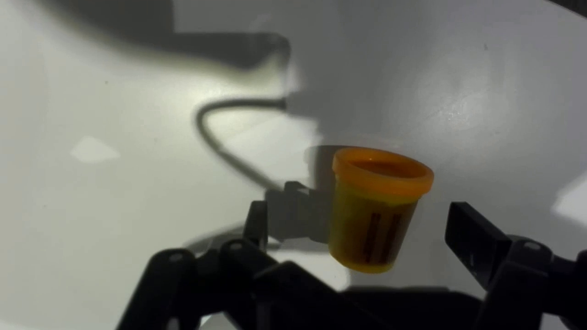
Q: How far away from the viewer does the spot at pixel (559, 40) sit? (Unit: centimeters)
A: 18.3 cm.
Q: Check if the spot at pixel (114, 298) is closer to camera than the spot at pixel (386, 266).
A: No.
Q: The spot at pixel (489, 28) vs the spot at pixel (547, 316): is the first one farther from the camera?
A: No.
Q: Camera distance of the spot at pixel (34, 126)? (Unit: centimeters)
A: 20.1 cm.
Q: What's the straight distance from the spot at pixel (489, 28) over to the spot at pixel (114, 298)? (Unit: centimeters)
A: 28.1 cm.
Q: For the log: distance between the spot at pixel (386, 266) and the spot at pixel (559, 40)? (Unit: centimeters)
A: 15.5 cm.
